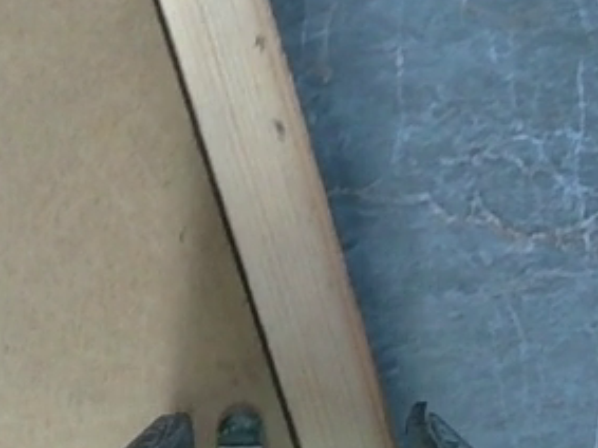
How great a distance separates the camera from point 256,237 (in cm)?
14.9

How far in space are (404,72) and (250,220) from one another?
0.037 metres

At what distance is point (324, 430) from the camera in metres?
0.150

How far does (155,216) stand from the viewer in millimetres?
153

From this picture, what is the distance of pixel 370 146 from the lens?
159mm

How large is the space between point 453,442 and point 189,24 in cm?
7.4

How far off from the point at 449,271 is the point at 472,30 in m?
0.041

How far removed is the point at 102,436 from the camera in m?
0.157

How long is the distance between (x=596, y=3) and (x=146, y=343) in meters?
0.096

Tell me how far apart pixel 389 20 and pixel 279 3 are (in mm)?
19

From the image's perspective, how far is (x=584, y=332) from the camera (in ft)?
0.548

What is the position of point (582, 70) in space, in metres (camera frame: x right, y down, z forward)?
(0.049, -0.026, 0.162)

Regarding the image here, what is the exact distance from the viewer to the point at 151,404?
157 millimetres

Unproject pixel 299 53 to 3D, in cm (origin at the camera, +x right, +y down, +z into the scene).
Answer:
(0.0, -2.8, 15.6)

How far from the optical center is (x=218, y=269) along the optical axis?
0.508ft

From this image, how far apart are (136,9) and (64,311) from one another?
0.165 feet

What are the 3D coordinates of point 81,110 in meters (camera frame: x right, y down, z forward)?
(-0.035, -0.018, 0.150)

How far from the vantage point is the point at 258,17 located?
14.4cm
